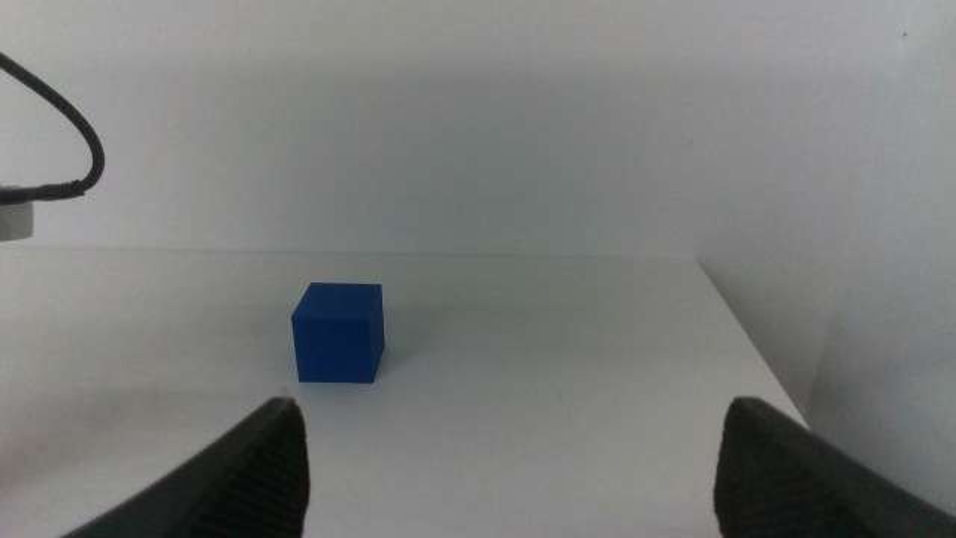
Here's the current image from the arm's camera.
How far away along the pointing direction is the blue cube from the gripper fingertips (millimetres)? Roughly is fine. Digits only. 296
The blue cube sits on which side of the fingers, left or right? left
